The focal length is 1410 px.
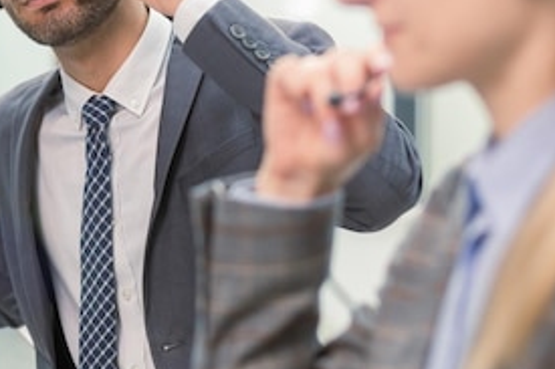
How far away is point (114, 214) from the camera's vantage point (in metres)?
1.80

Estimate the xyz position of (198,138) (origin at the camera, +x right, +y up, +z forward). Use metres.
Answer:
(-0.10, 0.06, 1.76)

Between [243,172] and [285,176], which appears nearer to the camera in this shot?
[285,176]

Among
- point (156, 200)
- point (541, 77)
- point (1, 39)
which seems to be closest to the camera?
point (541, 77)

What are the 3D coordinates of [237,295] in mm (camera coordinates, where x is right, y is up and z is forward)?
(-29, -79, 1017)

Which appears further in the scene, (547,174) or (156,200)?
(156,200)

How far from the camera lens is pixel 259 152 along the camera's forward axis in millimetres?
1753

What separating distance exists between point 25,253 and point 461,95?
3.18 m

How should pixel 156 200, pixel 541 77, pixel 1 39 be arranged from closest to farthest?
1. pixel 541 77
2. pixel 156 200
3. pixel 1 39

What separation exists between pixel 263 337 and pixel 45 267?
857mm

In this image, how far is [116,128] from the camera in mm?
1844

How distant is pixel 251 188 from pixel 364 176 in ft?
1.87

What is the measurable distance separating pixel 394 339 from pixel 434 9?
0.78ft

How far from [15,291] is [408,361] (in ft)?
3.34

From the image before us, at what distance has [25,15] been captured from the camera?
1.82 m

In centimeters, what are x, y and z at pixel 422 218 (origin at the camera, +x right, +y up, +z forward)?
(10, -2, 104)

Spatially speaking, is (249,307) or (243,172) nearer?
(249,307)

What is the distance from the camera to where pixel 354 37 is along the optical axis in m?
5.24

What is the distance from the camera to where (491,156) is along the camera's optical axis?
0.96m

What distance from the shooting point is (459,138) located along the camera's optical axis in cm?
486

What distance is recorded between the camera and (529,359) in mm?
833

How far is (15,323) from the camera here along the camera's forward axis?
203 centimetres

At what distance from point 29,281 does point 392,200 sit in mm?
488
